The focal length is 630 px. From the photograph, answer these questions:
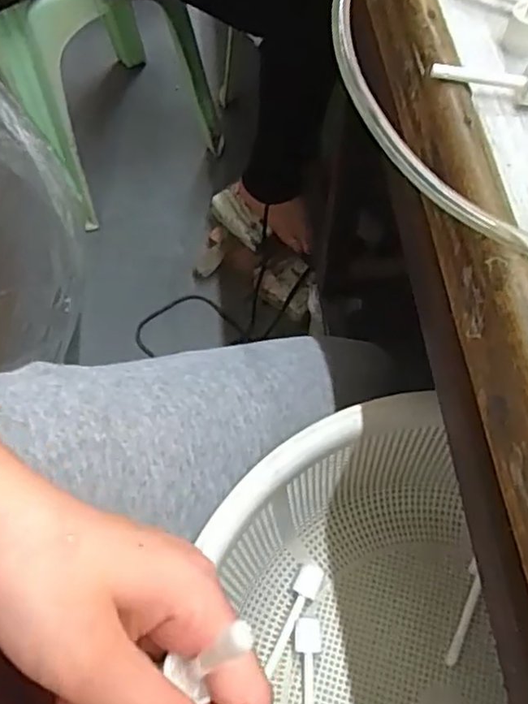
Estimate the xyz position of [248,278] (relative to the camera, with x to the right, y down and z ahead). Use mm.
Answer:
(-27, -125, 1057)

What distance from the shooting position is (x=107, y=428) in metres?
0.365

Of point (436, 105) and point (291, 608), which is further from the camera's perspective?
point (291, 608)

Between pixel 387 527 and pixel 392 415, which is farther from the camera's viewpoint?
pixel 387 527

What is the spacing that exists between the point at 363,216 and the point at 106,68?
696 mm

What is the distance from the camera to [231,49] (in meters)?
1.345

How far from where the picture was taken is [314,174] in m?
1.059

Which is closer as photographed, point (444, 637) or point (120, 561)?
point (120, 561)

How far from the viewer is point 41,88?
886 mm

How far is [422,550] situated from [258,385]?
0.592 ft

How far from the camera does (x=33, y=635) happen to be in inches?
7.30

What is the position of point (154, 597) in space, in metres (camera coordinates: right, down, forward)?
(-0.033, 0.074, 0.199)

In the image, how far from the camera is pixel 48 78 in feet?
2.856

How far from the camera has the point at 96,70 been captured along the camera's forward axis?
1.321 metres

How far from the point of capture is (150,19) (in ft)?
4.064

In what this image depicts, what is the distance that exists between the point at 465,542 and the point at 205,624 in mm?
323

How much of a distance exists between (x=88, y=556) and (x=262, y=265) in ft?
2.879

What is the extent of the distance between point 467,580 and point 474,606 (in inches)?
0.70

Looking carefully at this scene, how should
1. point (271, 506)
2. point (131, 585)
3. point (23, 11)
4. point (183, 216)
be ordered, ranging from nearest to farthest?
1. point (131, 585)
2. point (271, 506)
3. point (23, 11)
4. point (183, 216)

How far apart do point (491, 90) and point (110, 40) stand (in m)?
1.194

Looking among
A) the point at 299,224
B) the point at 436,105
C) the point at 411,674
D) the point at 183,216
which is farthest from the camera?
the point at 183,216

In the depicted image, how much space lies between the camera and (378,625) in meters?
0.469

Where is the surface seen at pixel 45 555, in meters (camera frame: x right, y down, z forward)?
(-0.065, 0.060, 0.194)
